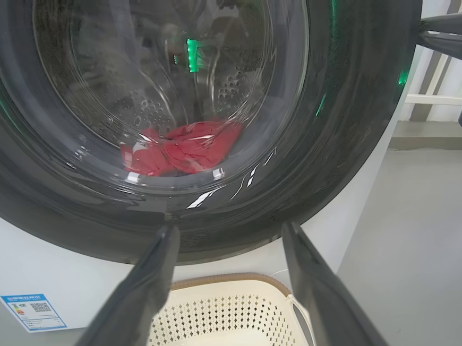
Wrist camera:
Judging from the image, the red clothes at (181,148) is about 158 millimeters long.
Between the red clothes at (181,148) and the washing machine door at (59,175), the one more in the foreground is the washing machine door.
The camera sees the cream basket at (229,280) at a depth of 457 millimeters.
